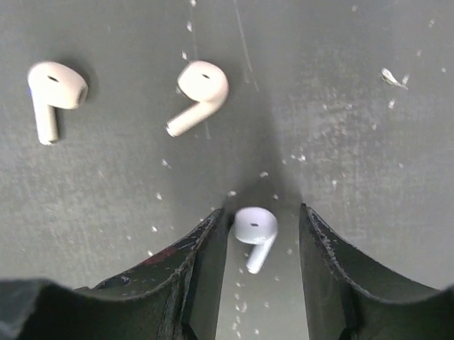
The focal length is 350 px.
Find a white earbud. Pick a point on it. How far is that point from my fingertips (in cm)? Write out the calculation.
Where the fingertips would meet: pixel (262, 214), depth ≈ 14.9 cm
White earbud: pixel (203, 82), depth ≈ 12.5 cm
Ahead = object depth − fingertip depth = 12.5 − 14.9 = -2.4 cm
Right of the fingertips ≈ -2.1 cm
Down from the fingertips ≈ -5.1 cm
Straight-line distance = √(ahead² + right² + down²) = √((-2.4)² + (-2.1)² + (-5.1)²) = 6.0 cm
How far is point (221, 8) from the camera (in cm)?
13.0
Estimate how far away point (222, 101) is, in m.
0.14
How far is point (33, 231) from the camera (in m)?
0.15
